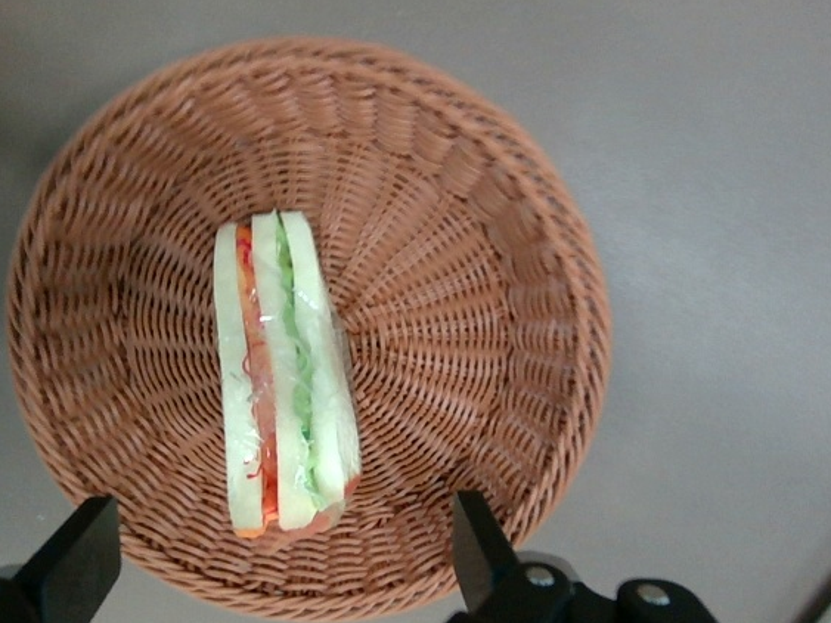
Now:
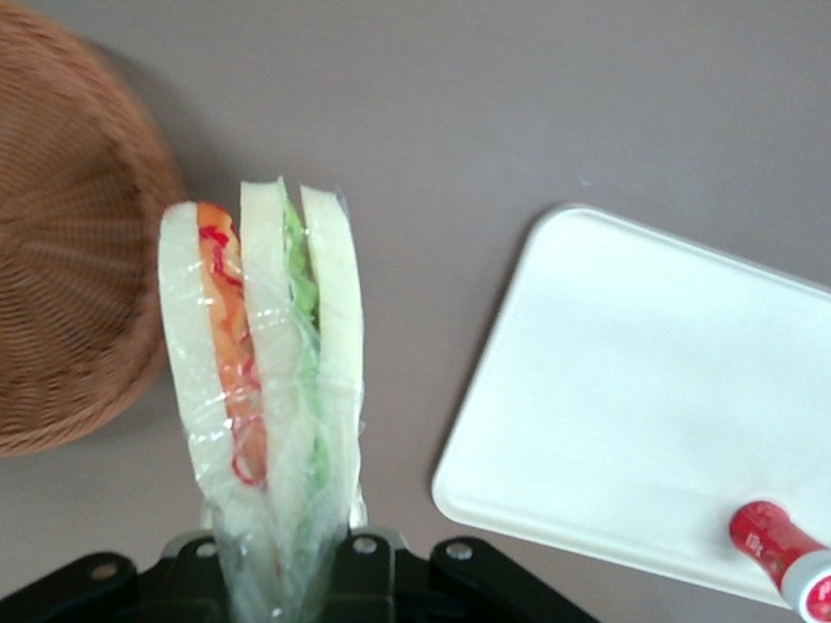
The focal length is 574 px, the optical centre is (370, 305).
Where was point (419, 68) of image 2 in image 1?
out of view
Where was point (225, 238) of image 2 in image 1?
moved
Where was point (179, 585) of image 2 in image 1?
on the gripper
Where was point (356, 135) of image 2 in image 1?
[775, 284]
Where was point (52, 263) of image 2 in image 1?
[381, 386]
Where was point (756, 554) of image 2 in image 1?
out of view
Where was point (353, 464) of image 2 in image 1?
moved
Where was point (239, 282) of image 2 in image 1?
moved
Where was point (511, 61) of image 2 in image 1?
out of view
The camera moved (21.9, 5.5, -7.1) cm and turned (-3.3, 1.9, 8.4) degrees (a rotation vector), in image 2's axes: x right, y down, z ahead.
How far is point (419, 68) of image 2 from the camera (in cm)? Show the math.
Match in image 1: out of view, so can't triangulate
Depth: about 38.2 cm
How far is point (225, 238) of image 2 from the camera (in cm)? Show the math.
Match in image 1: it moved, so can't triangulate
Depth: about 15.6 cm
